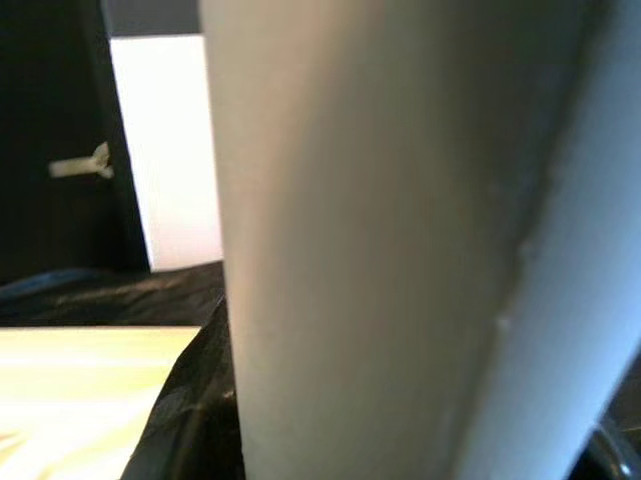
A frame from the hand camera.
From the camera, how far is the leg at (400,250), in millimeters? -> 51 millimeters
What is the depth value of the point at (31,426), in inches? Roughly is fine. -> 10 inches
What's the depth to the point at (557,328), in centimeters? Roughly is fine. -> 6 centimeters
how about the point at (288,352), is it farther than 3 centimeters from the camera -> yes
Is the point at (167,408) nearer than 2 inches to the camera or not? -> no
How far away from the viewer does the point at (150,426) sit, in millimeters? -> 62 millimeters
